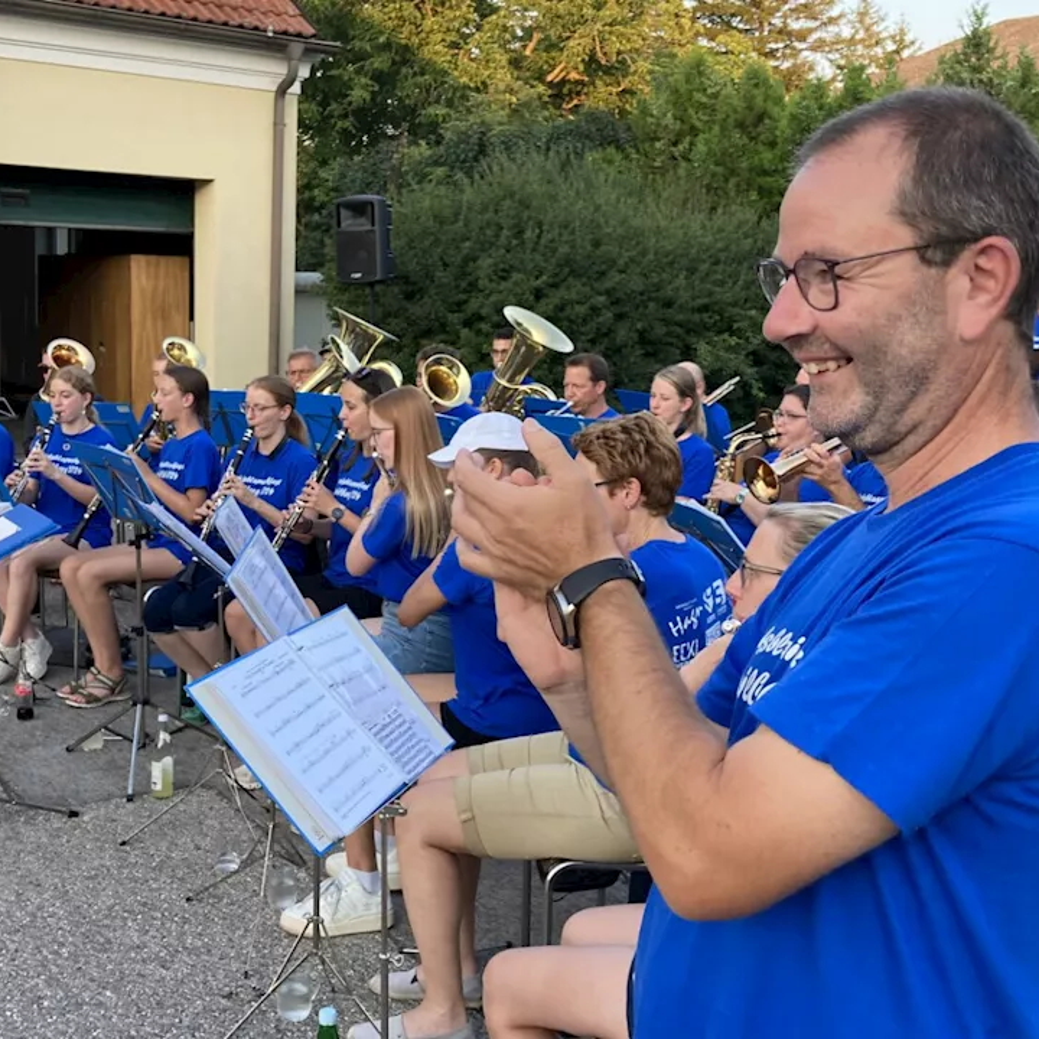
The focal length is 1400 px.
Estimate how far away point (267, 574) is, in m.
3.65
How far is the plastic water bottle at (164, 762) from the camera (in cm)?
534.8
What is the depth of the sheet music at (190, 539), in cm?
445.3
